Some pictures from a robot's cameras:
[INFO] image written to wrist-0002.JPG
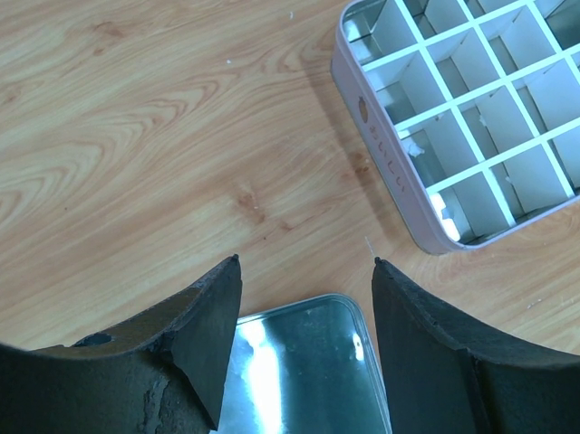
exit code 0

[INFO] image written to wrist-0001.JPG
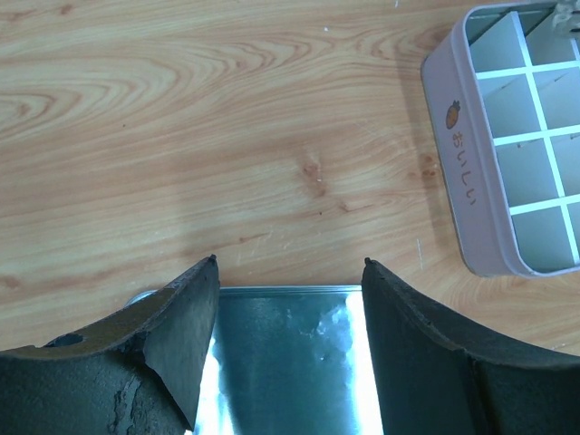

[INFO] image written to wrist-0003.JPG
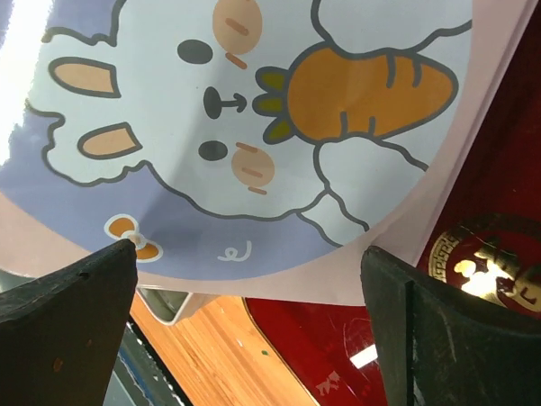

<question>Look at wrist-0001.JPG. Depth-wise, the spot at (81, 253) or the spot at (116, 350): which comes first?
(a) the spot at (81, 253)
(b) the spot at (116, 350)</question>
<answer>(b)</answer>
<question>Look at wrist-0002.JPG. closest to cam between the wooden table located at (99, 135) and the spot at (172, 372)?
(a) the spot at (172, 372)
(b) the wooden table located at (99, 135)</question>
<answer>(a)</answer>
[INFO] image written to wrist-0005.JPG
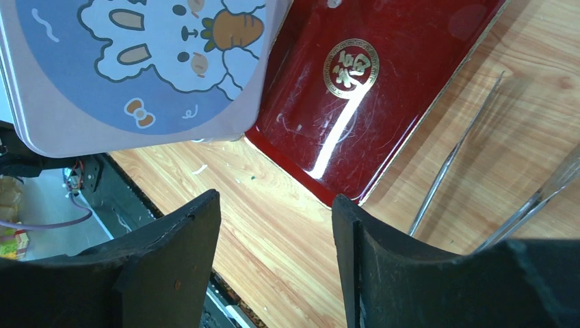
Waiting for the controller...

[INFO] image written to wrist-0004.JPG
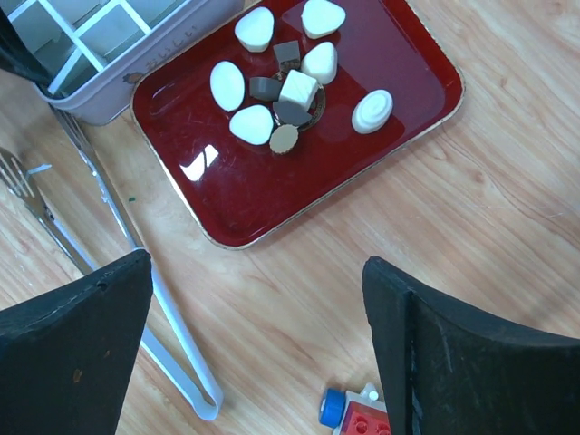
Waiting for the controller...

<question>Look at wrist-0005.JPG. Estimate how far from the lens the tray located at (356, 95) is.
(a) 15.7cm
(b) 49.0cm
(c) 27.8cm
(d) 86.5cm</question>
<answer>(c)</answer>
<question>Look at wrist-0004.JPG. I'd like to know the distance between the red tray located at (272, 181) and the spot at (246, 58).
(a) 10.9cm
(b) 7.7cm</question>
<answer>(a)</answer>
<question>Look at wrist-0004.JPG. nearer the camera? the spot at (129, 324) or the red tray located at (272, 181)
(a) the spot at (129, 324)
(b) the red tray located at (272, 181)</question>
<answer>(a)</answer>
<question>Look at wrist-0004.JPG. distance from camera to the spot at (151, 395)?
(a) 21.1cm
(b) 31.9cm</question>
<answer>(b)</answer>
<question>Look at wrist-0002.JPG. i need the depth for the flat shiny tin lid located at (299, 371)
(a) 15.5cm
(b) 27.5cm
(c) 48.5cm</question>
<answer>(b)</answer>
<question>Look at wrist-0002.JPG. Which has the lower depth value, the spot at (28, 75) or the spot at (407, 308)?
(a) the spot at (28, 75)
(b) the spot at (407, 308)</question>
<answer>(b)</answer>
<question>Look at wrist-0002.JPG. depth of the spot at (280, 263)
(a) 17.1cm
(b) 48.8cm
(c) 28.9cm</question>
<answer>(c)</answer>
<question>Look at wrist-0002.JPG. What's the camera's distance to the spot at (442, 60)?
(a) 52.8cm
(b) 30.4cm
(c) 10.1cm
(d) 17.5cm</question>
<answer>(b)</answer>
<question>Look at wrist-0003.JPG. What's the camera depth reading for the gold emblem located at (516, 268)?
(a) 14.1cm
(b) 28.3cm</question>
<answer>(a)</answer>
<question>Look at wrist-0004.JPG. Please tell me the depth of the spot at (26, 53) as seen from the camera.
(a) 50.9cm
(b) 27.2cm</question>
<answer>(b)</answer>
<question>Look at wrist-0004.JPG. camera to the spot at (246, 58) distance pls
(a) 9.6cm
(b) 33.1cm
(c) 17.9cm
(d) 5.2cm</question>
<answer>(b)</answer>
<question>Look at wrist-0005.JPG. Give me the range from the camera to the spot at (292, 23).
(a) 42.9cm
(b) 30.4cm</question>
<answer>(b)</answer>
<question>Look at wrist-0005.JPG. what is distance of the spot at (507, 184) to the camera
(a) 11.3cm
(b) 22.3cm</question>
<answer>(b)</answer>
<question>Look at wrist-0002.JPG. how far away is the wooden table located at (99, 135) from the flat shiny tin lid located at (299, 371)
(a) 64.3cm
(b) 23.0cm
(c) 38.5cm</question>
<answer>(b)</answer>
